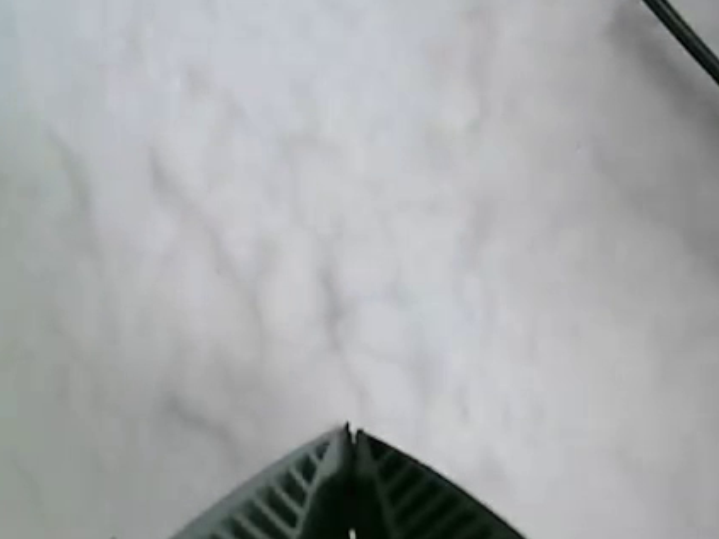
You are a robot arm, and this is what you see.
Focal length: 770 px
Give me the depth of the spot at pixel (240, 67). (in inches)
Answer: about 7.5 in
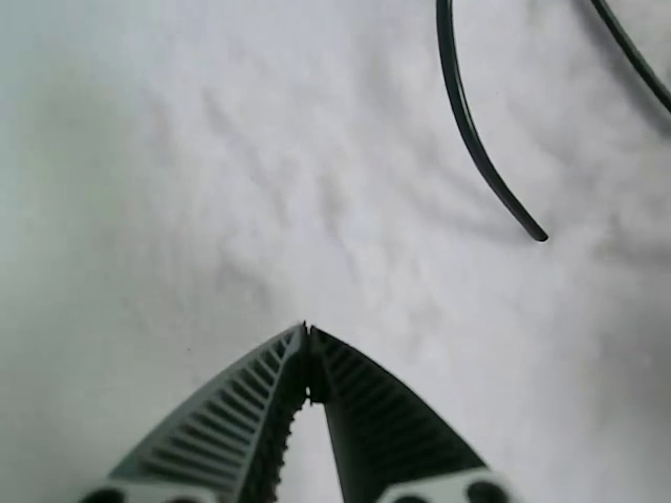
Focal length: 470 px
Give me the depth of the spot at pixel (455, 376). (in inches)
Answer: about 6.2 in
